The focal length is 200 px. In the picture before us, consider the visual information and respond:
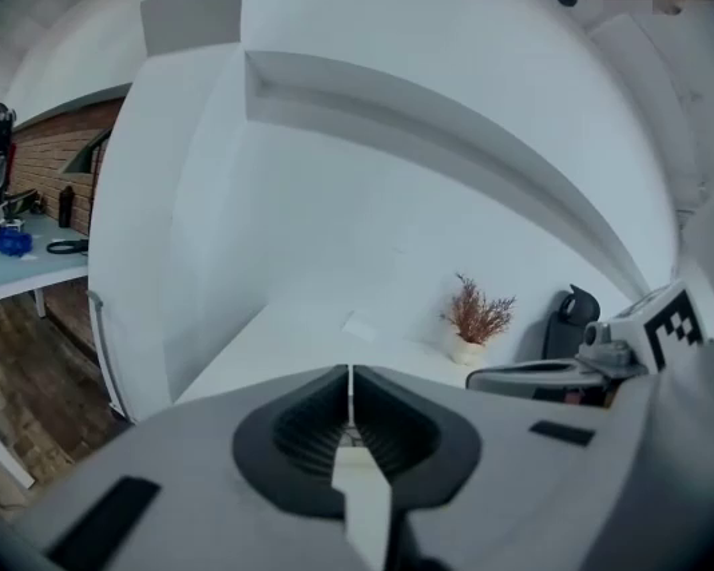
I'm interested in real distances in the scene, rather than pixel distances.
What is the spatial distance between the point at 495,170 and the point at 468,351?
650 millimetres

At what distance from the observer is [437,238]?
631mm

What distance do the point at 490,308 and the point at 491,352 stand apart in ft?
1.065

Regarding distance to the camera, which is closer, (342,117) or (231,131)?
(231,131)

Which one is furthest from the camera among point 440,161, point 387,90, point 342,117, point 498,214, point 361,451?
point 498,214

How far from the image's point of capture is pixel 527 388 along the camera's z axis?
10.7 cm

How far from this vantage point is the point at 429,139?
54.8cm

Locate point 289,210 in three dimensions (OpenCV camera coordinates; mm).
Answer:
(-205, -225, 564)

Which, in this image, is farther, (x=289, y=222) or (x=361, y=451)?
(x=289, y=222)

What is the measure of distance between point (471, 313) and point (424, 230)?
30.9 cm

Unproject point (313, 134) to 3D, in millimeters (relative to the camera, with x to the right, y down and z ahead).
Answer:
(-133, -461, 512)

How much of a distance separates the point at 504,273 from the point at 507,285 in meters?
0.055

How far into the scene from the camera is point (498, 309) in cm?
57.1

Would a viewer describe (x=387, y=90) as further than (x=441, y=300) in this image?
No

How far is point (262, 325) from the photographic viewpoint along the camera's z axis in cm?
49.3

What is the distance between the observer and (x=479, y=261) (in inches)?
26.31

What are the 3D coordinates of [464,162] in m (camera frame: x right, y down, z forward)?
(0.377, -0.420, 0.576)

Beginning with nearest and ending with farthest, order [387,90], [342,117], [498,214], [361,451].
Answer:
[361,451] < [387,90] < [342,117] < [498,214]

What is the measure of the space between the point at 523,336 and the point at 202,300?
132.9cm

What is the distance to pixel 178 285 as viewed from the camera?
0.450 metres

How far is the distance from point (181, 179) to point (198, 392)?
459mm

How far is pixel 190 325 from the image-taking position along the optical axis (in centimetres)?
54.4

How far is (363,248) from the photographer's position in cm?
61.5
